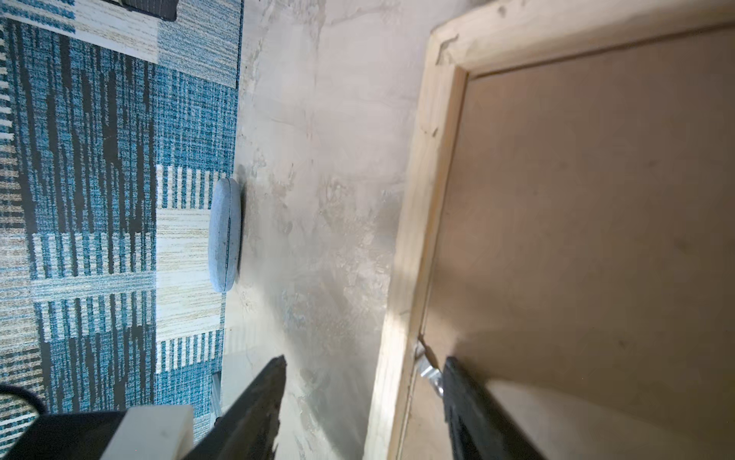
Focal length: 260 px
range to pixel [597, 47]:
6.8 centimeters
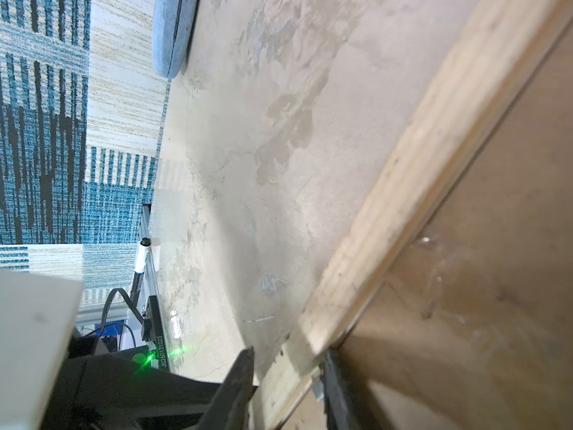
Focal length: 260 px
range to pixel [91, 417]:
11.0 centimeters
